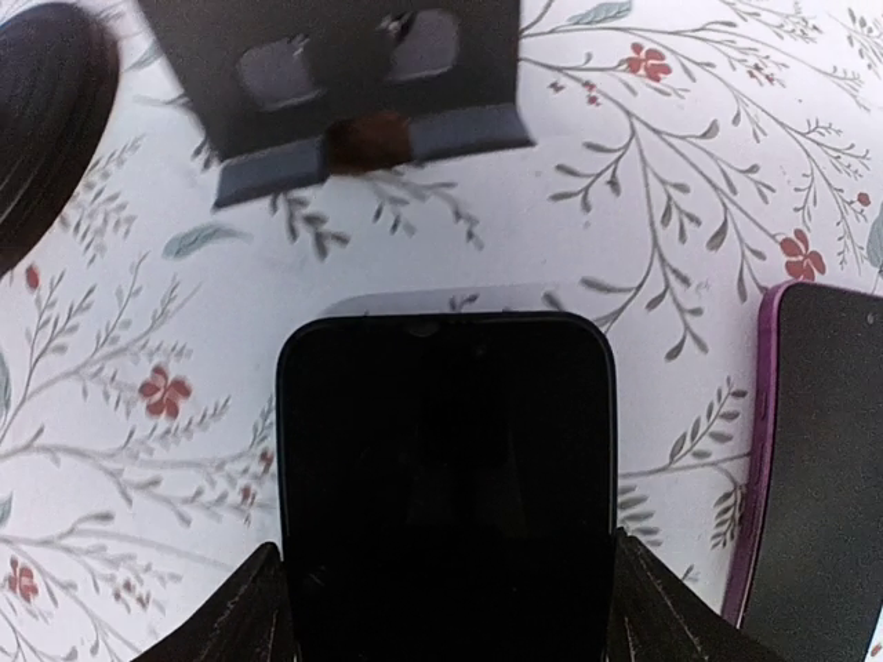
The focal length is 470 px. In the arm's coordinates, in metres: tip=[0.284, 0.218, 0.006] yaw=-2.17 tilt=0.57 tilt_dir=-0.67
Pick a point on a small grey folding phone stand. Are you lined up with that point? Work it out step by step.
Small grey folding phone stand: at (366, 83)
Where the gripper would land: (449, 568)
Error right in the picture ≈ -0.015 m
Error up in the picture ≈ 0.099 m
Picture right, in the arm's axes = (cos(yaw), sin(yaw)) = (cos(-2.17), sin(-2.17)) = (-0.564, -0.826)
Picture up, in the arm's axes = (-sin(yaw), cos(yaw)) = (0.826, -0.564)
Move = error right × picture right + error up × picture up = -0.015 × (-0.564, -0.826) + 0.099 × (0.826, -0.564) = (0.090, -0.043) m
New position = tip + move = (0.284, 0.218) + (0.090, -0.043) = (0.374, 0.175) m
Length of the move = √(0.090² + (-0.043)²) = 0.100 m
Lined up (within 0.02 m)? 0.100 ≥ 0.02, so no
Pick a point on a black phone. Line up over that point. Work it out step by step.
Black phone: at (444, 455)
Where the gripper would land: (449, 568)
Error right in the picture ≈ -0.001 m
Error up in the picture ≈ 0.026 m
Picture right, in the arm's axes = (cos(yaw), sin(yaw)) = (cos(-2.17), sin(-2.17)) = (-0.564, -0.826)
Picture up, in the arm's axes = (-sin(yaw), cos(yaw)) = (0.826, -0.564)
Move = error right × picture right + error up × picture up = -0.001 × (-0.564, -0.826) + 0.026 × (0.826, -0.564) = (0.022, -0.014) m
New position = tip + move = (0.284, 0.218) + (0.022, -0.014) = (0.306, 0.204) m
Length of the move = √(0.022² + (-0.014)²) = 0.026 m
Lined up to begin with (within 0.02 m)? 0.026 ≥ 0.02, so no
